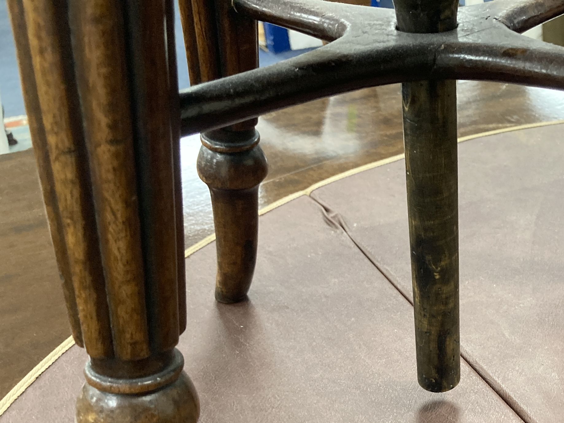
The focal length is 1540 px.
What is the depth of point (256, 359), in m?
0.923
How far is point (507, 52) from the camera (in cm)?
73.3
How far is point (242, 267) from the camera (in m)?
0.971
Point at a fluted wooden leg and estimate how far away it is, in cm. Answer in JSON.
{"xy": [233, 205], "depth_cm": 93.3}
